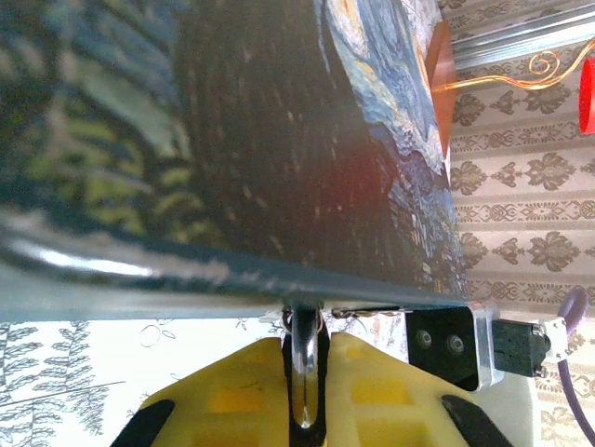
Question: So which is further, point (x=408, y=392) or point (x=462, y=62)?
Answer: point (x=462, y=62)

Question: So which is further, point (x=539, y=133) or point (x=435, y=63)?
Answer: point (x=539, y=133)

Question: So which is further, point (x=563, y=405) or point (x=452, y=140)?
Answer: point (x=452, y=140)

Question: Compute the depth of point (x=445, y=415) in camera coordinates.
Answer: ~5.8 centimeters

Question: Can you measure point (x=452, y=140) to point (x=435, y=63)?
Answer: ~25.4 centimeters

